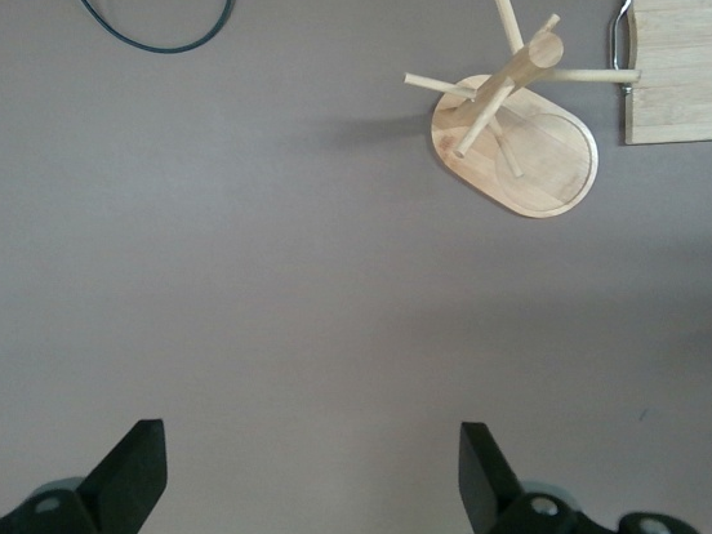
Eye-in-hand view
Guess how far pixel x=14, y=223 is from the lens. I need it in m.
0.651 m

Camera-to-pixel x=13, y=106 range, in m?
0.631 m

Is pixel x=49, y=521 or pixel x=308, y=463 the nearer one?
pixel x=49, y=521

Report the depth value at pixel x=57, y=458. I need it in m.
0.695 m

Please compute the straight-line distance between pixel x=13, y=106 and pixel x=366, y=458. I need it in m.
0.663 m

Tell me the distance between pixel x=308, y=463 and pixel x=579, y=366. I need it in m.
0.390 m

